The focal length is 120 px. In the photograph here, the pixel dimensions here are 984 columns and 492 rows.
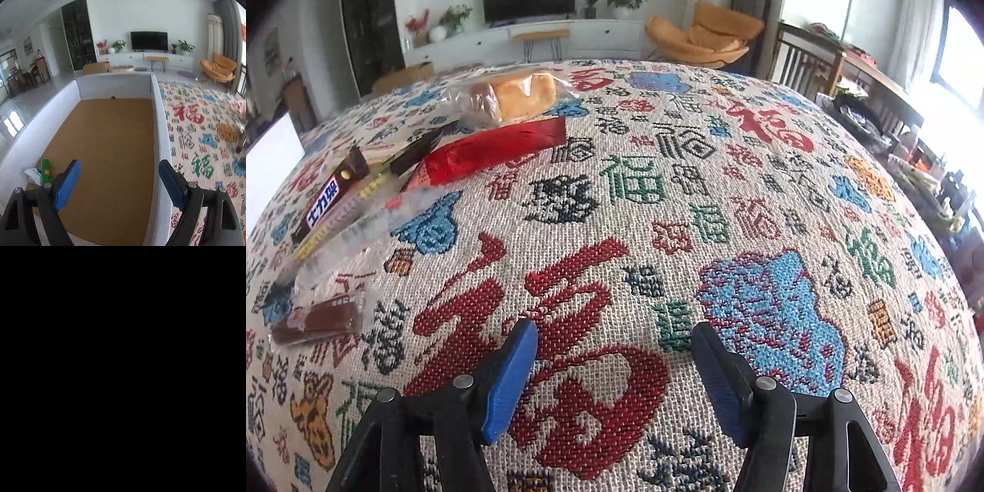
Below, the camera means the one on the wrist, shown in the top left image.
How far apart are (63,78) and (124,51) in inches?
71.98

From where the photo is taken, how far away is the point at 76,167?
0.319ft

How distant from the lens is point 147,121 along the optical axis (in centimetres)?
34.0

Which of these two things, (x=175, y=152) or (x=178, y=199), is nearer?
(x=178, y=199)

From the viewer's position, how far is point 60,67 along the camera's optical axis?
347.2cm

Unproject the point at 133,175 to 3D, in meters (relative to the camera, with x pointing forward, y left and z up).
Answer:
(0.220, -0.022, -0.106)

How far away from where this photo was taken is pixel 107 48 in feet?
8.338

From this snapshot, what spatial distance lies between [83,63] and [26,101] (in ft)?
5.952

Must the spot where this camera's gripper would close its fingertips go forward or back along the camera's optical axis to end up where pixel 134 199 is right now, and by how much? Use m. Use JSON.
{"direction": "forward", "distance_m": 0.052}

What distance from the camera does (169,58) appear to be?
2.219 metres

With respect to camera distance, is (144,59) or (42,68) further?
(42,68)

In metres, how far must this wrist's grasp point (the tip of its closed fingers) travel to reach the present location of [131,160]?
0.128

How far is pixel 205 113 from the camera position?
35.1 centimetres

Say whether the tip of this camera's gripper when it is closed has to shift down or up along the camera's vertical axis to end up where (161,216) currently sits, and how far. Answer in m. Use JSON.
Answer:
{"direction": "down", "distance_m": 0.050}

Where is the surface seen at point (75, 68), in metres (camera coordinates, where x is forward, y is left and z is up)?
(2.916, 1.368, 1.605)

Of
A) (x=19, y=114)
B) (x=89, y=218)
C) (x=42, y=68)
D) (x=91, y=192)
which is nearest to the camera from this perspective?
(x=89, y=218)

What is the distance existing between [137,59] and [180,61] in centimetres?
99.8

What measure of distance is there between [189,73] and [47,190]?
2.885 m

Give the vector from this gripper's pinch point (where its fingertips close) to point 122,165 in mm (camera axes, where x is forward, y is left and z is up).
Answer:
(112, -3, -48)

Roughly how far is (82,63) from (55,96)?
3.071m

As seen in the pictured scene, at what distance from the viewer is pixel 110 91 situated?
1.383 ft

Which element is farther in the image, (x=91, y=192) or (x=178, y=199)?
(x=91, y=192)

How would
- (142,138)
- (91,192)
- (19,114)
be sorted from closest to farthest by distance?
(91,192), (142,138), (19,114)

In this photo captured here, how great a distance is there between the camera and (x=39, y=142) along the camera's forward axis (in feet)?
0.873

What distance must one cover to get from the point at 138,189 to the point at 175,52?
2.964 meters

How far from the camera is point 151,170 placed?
0.733 ft

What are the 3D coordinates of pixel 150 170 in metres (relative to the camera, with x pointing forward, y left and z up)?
(0.223, -0.058, -0.098)
